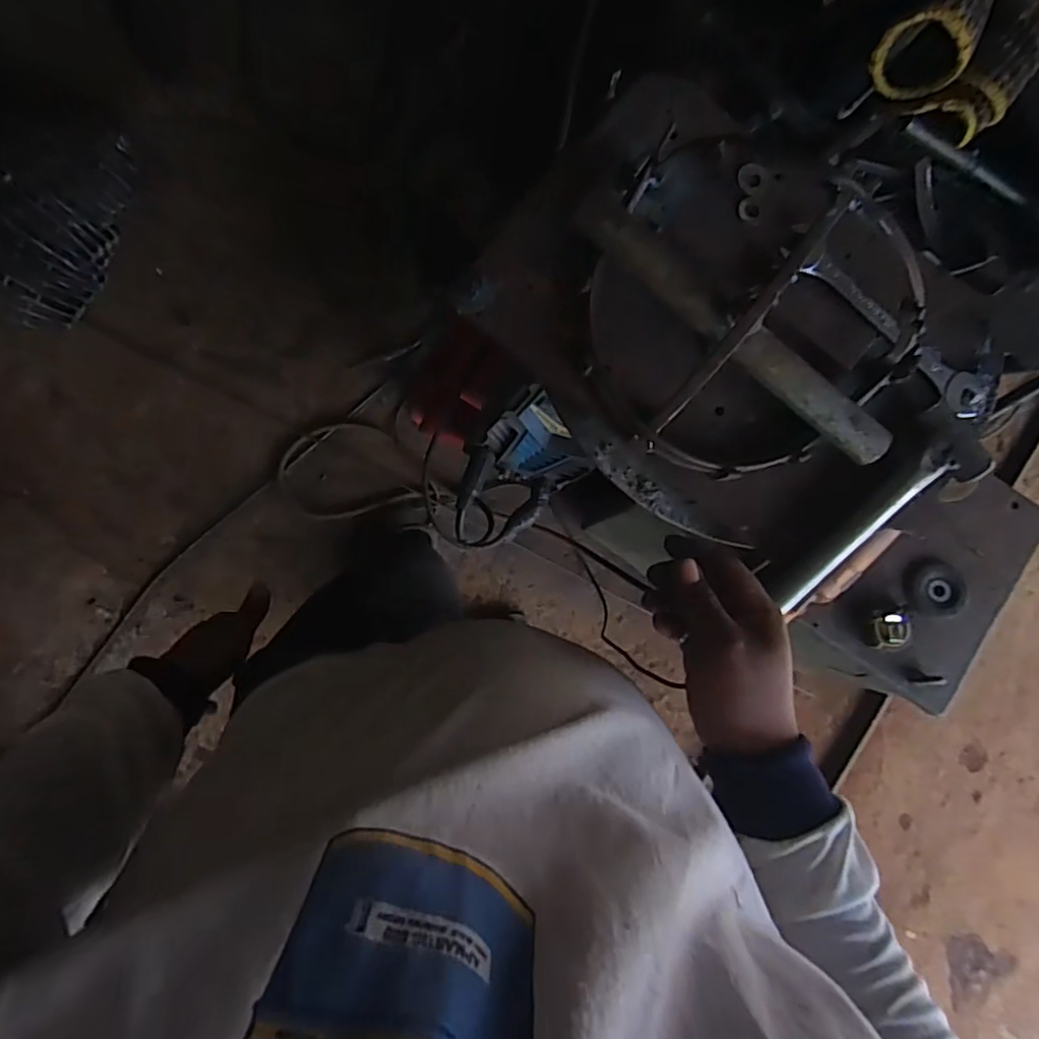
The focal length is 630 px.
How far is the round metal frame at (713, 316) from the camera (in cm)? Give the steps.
Edges: (760, 162), (834, 447)
Real span ≈ 20.7 cm
Span in pixels = √((834 − 760)² + (447 − 162)²) = 294 px
Distance = focal length × real span / span in pixels = 630 × 20.7 / 294 = 44.4 cm
